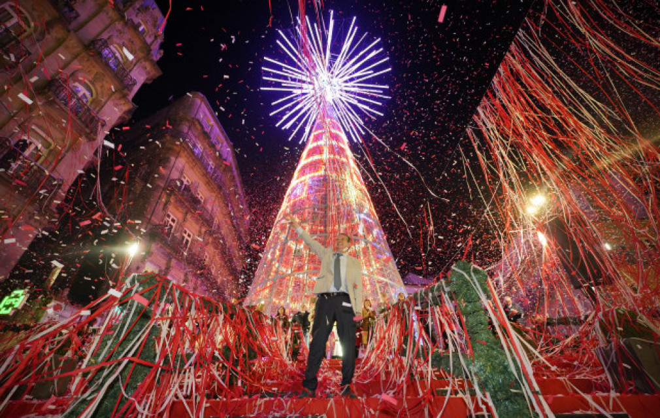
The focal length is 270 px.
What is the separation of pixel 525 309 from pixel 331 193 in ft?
46.8

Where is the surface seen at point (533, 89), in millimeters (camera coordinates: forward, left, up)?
(4863, -3700, 2174)

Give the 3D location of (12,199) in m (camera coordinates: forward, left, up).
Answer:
(10.37, 12.32, 0.35)

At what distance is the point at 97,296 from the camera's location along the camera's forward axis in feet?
45.6

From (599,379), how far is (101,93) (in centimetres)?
2049

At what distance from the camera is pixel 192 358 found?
8.20 feet

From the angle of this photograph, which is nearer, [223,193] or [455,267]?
[455,267]

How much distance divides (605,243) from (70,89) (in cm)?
2263

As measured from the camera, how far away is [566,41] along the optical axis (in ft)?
15.6

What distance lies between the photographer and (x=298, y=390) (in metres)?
3.45

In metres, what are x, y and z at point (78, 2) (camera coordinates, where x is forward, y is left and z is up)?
(12.77, 12.02, 9.85)

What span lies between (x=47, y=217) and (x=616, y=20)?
1937 cm

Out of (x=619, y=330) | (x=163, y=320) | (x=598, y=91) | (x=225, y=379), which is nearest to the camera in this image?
(x=163, y=320)

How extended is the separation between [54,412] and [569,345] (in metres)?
7.08

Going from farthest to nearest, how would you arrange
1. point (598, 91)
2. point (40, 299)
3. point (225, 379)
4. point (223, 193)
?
point (223, 193) → point (40, 299) → point (598, 91) → point (225, 379)

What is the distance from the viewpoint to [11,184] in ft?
33.4

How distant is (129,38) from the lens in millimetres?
15867

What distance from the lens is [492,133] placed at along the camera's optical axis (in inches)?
248

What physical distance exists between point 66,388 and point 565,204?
12590mm

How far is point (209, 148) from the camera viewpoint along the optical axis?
23094mm

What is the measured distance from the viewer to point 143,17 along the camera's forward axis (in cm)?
1678

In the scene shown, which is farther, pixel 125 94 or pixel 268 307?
pixel 125 94

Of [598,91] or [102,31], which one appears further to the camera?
[102,31]
